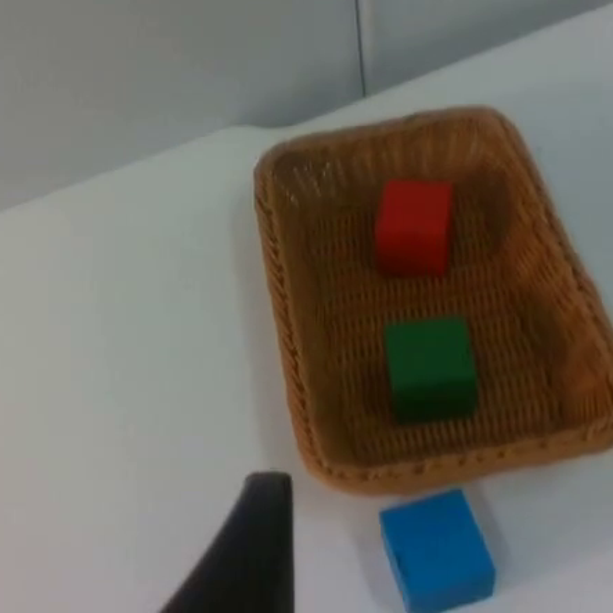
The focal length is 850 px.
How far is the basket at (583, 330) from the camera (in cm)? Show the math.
Real size: about 19.7 cm
Opposite edges: (277, 331), (584, 271)
Apparent size = sqrt((584 - 277)^2 + (331 - 271)^2) = 313 px
Distance = focal length * real size / apparent size = 850 * 19.7 / 313 = 53.5 cm
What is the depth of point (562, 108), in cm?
71.7
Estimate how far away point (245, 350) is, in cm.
60.8
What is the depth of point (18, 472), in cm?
57.2
